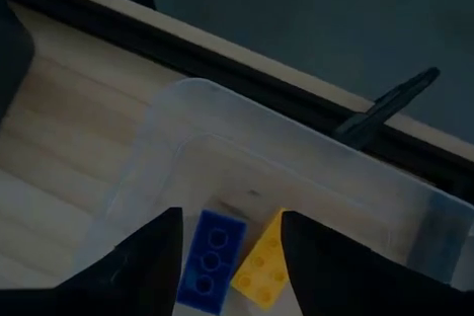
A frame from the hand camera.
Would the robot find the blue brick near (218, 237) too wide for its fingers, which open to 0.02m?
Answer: Yes.
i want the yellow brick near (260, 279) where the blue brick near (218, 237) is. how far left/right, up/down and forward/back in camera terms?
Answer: 0.029m to the left, then 0.028m up, then 0.002m forward.
